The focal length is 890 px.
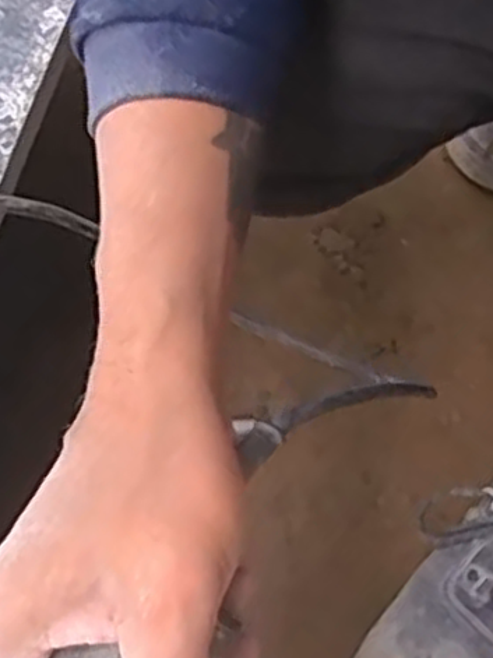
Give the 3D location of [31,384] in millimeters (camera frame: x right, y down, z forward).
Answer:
(-141, 37, 601)

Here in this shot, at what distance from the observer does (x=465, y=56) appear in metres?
0.396

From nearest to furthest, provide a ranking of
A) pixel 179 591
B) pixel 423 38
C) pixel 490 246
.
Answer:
pixel 179 591
pixel 423 38
pixel 490 246

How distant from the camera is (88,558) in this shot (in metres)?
0.255

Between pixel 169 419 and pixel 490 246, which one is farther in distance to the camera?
pixel 490 246

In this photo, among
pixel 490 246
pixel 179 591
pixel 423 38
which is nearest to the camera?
pixel 179 591

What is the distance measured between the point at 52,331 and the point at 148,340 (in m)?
0.353

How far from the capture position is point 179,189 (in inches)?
11.47

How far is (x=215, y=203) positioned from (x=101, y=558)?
119 millimetres

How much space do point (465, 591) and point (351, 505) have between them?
0.116 metres

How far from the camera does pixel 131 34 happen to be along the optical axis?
0.987 feet

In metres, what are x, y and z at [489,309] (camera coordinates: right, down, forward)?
(0.176, -0.014, 0.633)

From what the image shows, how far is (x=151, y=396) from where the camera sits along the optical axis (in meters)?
0.268

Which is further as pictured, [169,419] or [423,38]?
[423,38]

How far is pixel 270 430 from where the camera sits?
309 millimetres

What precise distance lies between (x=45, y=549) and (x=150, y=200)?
0.364 ft

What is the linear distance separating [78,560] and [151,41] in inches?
6.60

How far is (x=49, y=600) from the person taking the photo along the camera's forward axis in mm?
258

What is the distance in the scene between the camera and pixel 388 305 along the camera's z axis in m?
0.634

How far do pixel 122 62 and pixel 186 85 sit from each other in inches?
0.93

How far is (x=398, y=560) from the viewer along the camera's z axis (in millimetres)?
545

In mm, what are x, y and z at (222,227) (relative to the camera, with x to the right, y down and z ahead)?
(-8, -34, 299)

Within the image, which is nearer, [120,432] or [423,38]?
[120,432]
